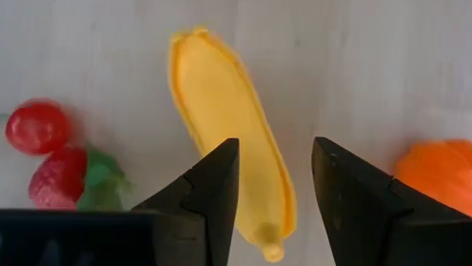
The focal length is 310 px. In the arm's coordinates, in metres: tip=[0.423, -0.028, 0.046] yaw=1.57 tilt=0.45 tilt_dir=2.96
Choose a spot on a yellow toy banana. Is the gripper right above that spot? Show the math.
Yellow toy banana: pixel (217, 104)
Going straight down, the gripper lands at: (264, 150)
Gap right in the image: about -0.018 m
Gap up in the image: about 0.018 m
Image right, in the arm's axes = (cos(yaw), sin(yaw)) = (cos(1.57), sin(1.57)) = (0.001, 1.000)
Image up, in the arm's axes = (-sin(yaw), cos(yaw)) = (-1.000, 0.001)
Move = gap right * image right + gap up * image up = -0.018 * (0.001, 1.000) + 0.018 * (-1.000, 0.001) = (-0.018, -0.018) m
New position = tip + move = (0.423, -0.028) + (-0.018, -0.018) = (0.405, -0.046) m
Length of the move = sqrt((-0.018)^2 + (-0.018)^2) = 0.025 m
Lined up (within 0.02 m)? 0.025 >= 0.02, so no
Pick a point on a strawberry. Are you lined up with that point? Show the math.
Strawberry: pixel (57, 180)
Going straight down, the gripper lands at: (264, 150)
Gap right in the image: about -0.082 m
Gap up in the image: about -0.013 m
Image right, in the arm's axes = (cos(yaw), sin(yaw)) = (cos(1.57), sin(1.57)) = (0.001, 1.000)
Image up, in the arm's axes = (-sin(yaw), cos(yaw)) = (-1.000, 0.001)
Move = gap right * image right + gap up * image up = -0.082 * (0.001, 1.000) + (-0.013) * (-1.000, 0.001) = (0.013, -0.082) m
New position = tip + move = (0.423, -0.028) + (0.013, -0.082) = (0.436, -0.110) m
Length of the move = sqrt(0.013^2 + (-0.082)^2) = 0.083 m
Lined up (within 0.02 m)? 0.083 >= 0.02, so no
